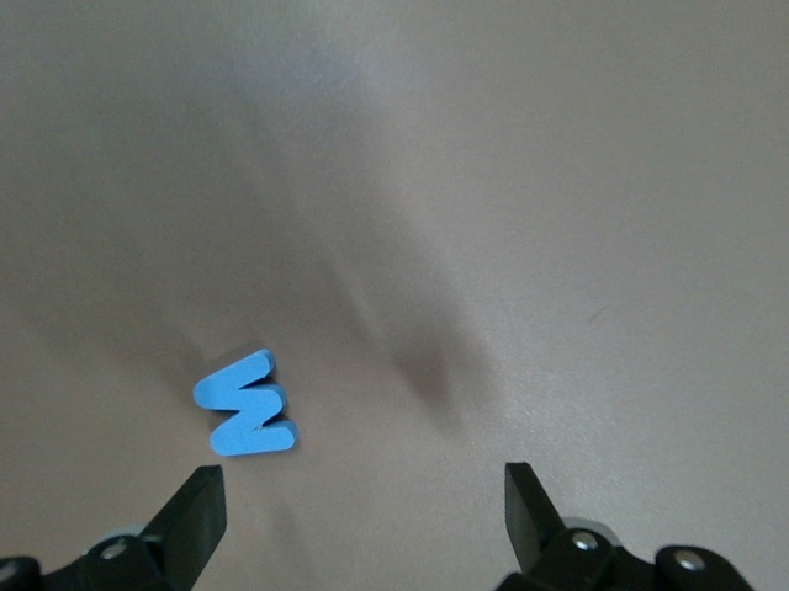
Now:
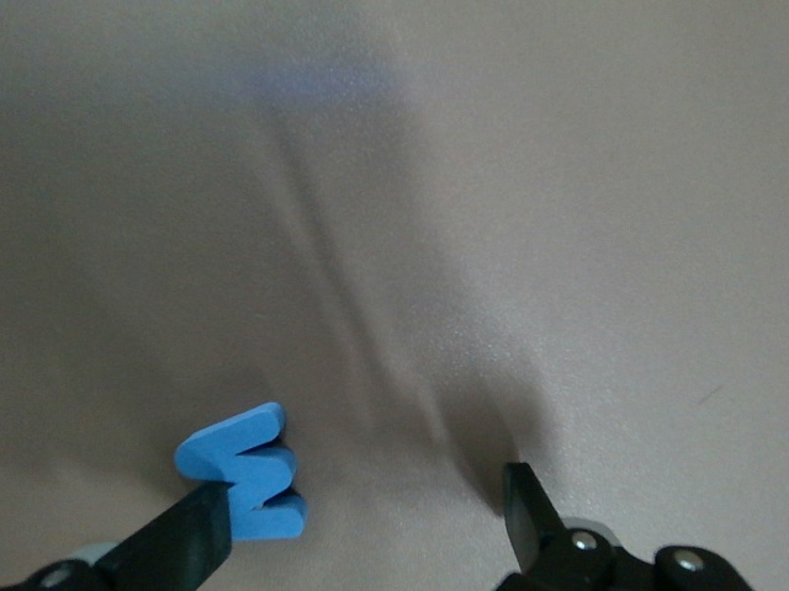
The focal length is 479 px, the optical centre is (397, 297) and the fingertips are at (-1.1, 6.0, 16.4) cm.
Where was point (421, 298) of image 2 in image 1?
[378, 253]
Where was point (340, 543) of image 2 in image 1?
[323, 452]
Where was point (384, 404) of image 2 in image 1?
[353, 343]
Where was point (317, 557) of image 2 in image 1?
[305, 463]
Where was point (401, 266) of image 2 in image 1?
[360, 228]
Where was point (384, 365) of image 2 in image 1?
[352, 312]
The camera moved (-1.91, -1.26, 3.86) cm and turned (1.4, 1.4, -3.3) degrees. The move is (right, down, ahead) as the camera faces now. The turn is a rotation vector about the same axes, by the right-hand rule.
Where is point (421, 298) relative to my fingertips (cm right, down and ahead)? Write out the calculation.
In image 1: (378, 253)
Lens distortion: small
With the camera's turn undone = (378, 253) rotated by (-1.4, -1.4, 3.3) degrees = (369, 263)
Parallax in x = 369 - 421 = -52 px
Pixels from centre = 369 - 397 = -28 px
Depth = (focal length * move right - pixels from centre * move ahead) / parallax = (479 * (-1.91) - (-28) * 3.86) / (-52) = (-914.89 - (-108.08)) / (-52) = -806.81 / (-52) = 15.5 cm
Right of the camera = (x - centre x) * depth / focal length = (421 - 397) * 15.5 / 479 = 0.8 cm
Down from the camera = (y - centre y) * depth / focal length = (298 - 297) * 15.5 / 479 = 0.0 cm
Offset = (right, down, depth) - fingertips = (0.8, 0.0, 15.5) - (-1.1, 6.0, 16.4) = (1.9, -6.0, -0.9) cm
Is that point where the fingertips would close? no
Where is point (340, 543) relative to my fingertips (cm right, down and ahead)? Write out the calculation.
In image 1: (323, 452)
Lens distortion: small
With the camera's turn undone = (323, 452) rotated by (-1.4, -1.4, 3.3) degrees = (301, 461)
Parallax in y = 461 - 543 = -82 px
Pixels from centre = 461 - 297 = 164 px
Depth = (focal length * move down - pixels from centre * move ahead) / parallax = (479 * (-1.26) - 164 * 3.86) / (-82) = (-603.54 - 633.04) / (-82) = -1236.58 / (-82) = 15.1 cm
Right of the camera = (x - centre x) * depth / focal length = (340 - 397) * 15.1 / 479 = -1.8 cm
Down from the camera = (y - centre y) * depth / focal length = (543 - 297) * 15.1 / 479 = 7.8 cm
Offset = (right, down, depth) - fingertips = (-1.8, 7.8, 15.1) - (-1.1, 6.0, 16.4) = (-0.7, 1.8, -1.3) cm
Is that point where the fingertips would close? maybe
